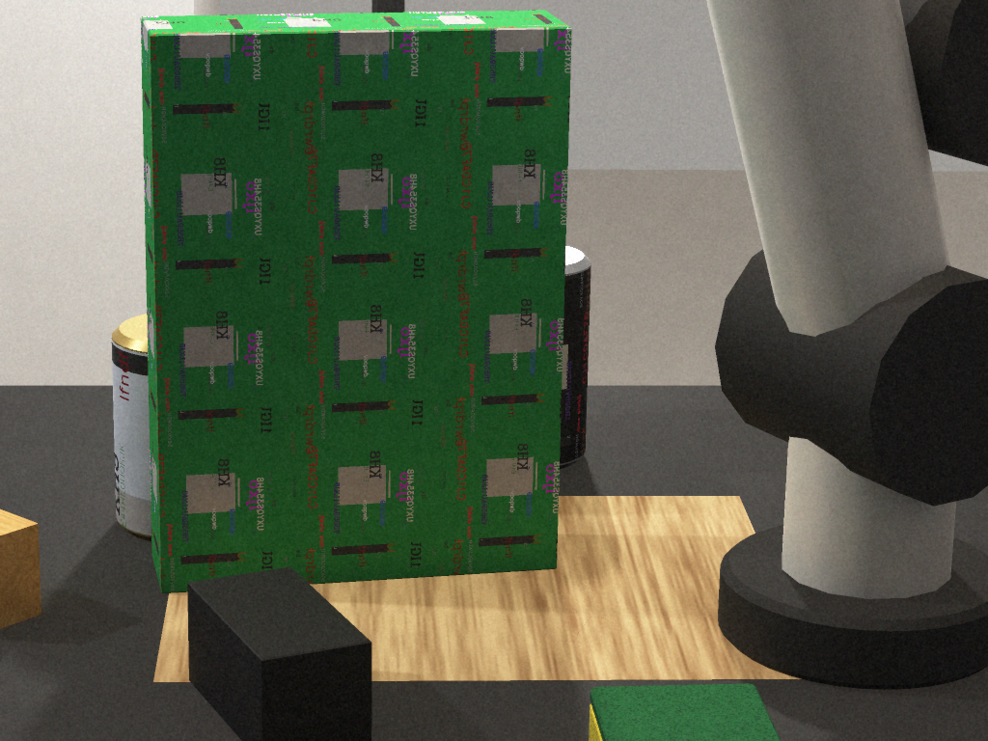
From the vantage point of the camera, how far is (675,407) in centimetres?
159.8

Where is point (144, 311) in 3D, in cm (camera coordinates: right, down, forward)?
(-38.4, -6.5, 281.0)

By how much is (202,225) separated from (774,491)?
39.5 centimetres

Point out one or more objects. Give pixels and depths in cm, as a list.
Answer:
- box (355, 291): 126.2 cm

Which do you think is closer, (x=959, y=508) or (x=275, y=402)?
(x=275, y=402)

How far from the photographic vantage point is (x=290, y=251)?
1.249m

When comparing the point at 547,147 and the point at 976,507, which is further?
the point at 976,507

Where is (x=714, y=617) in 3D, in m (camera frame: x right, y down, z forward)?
(0.110, 0.122, 1.272)

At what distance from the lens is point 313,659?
1099 mm

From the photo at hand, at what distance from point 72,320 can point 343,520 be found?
1.566 meters

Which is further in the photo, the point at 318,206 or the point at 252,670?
the point at 318,206

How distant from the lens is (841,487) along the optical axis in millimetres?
1195

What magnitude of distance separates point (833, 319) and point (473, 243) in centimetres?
19.9

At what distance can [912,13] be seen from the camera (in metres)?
1.146

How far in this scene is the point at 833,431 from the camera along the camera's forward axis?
1171 millimetres

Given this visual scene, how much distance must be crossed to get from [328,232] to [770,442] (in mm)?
393

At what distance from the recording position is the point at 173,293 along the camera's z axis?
4.077ft

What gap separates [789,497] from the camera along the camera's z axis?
48.24 inches
